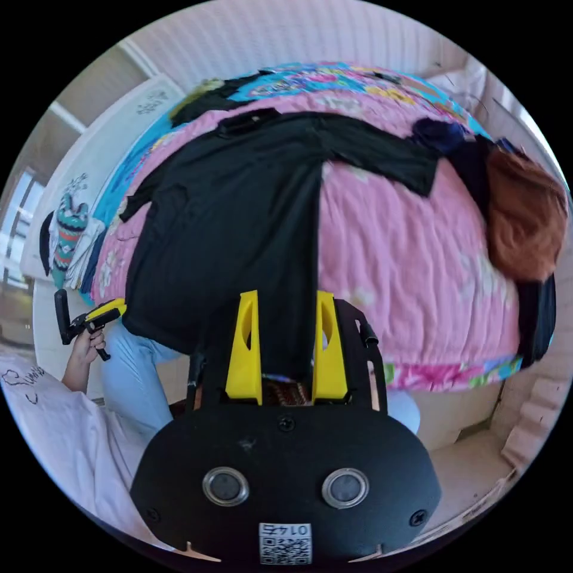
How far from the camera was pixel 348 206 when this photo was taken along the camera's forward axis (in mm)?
230

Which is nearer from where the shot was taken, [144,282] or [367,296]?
[367,296]

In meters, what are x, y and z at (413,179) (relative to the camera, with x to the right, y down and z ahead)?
(0.230, -0.206, 0.210)

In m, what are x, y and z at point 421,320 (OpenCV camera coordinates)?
(0.190, 0.040, 0.191)

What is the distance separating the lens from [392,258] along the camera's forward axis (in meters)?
0.21

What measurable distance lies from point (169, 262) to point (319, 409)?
1.206 ft

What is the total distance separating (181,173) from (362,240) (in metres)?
0.49

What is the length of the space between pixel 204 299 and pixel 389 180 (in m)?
0.39

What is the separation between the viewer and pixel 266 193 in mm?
272

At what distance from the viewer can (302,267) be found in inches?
9.34

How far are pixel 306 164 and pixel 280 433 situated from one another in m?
0.36

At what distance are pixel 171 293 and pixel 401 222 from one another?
1.398 feet

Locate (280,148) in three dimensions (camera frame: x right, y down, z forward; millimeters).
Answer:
(-16, -315, 284)

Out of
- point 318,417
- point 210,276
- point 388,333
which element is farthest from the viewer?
point 210,276

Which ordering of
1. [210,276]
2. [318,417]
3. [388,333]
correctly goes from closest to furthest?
[318,417]
[388,333]
[210,276]

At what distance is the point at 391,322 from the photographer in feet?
0.66

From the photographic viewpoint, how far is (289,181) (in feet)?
0.86

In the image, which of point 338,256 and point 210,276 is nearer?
point 338,256

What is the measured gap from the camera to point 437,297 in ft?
0.61

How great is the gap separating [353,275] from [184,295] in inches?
11.35

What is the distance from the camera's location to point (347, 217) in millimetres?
228

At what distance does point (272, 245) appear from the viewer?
0.25 metres

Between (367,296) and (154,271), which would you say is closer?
(367,296)
